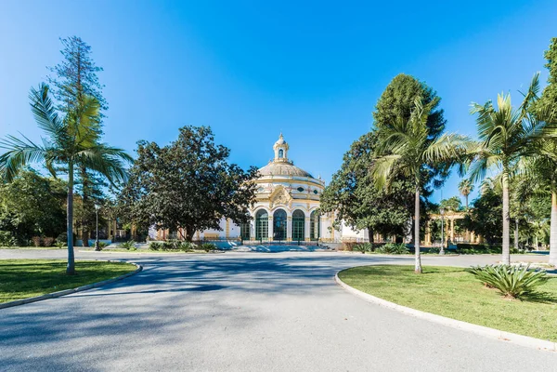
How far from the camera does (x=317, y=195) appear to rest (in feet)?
164

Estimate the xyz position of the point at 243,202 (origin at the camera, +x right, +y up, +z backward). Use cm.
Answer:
(-328, -153, -2658)

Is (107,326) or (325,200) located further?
(325,200)

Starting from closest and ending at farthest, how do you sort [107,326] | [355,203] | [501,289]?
[107,326]
[501,289]
[355,203]

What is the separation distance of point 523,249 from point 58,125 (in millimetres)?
54775

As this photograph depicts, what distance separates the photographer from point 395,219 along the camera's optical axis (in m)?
26.4

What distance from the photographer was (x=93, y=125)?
35.1 ft

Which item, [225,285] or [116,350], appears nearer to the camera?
[116,350]

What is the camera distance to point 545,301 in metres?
6.87

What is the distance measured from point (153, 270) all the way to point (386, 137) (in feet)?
37.8

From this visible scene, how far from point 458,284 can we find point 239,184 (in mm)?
19970

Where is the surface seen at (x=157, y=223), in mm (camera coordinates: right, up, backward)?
(-11390, -3535, -26500)

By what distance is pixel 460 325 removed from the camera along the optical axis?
201 inches

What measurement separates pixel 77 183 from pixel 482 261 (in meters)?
36.4

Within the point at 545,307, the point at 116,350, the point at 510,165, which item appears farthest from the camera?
the point at 510,165

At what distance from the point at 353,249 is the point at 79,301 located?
2613cm

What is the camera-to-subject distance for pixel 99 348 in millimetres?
4078

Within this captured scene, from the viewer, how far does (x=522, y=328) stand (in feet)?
15.8

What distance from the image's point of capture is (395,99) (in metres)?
28.1

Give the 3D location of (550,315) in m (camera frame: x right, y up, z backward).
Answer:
(5.48, -2.60, -5.66)

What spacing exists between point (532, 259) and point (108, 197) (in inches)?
1577

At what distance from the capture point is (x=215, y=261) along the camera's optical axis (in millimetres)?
16203

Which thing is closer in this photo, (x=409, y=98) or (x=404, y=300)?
(x=404, y=300)
